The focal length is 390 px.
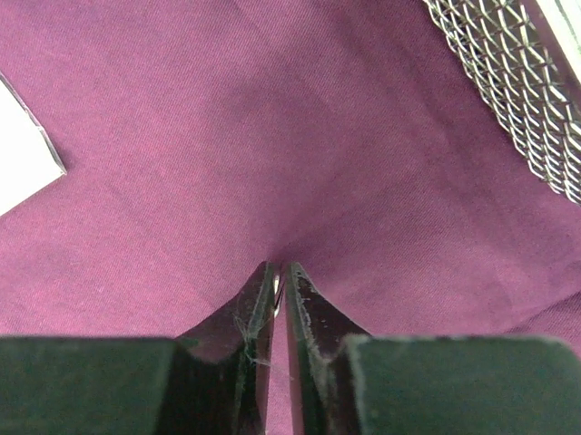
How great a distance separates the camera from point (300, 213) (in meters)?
0.147

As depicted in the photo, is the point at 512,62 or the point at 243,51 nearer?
the point at 512,62

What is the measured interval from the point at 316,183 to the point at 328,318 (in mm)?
65

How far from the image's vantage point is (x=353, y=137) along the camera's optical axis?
0.140 metres

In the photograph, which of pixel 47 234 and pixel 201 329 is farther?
pixel 47 234

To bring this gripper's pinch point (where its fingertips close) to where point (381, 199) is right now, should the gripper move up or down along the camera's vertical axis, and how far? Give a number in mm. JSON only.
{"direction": "up", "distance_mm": 26}

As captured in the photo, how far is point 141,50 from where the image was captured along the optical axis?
133 millimetres

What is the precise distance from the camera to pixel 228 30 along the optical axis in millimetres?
132

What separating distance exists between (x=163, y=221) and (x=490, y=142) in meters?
0.122

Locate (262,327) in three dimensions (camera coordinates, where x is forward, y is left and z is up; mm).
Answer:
(102, 7, -29)

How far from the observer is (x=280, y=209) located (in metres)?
0.147

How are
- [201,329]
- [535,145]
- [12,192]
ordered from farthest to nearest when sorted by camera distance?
[12,192] > [535,145] > [201,329]

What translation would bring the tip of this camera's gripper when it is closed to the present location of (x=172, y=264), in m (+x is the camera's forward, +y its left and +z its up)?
(0.003, 0.042, 0.002)

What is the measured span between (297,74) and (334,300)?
0.281ft

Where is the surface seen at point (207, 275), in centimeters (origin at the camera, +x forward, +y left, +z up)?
(15.3, 3.3, -2.3)

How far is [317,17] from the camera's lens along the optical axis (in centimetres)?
13.0

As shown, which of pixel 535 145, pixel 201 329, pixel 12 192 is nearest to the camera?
pixel 201 329

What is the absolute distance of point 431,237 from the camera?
148mm

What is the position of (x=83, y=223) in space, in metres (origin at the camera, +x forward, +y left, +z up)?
(0.148, 0.079, -0.002)

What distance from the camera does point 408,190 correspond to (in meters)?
0.144

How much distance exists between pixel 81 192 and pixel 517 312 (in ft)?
0.576

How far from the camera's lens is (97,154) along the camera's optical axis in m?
0.142

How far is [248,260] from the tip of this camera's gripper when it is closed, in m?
0.013

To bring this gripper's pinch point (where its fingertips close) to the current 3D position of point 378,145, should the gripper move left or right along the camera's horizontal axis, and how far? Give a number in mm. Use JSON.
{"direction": "right", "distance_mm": 35}

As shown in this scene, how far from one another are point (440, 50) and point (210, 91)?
0.079m

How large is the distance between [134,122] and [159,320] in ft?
0.257

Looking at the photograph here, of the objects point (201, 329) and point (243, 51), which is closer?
point (201, 329)
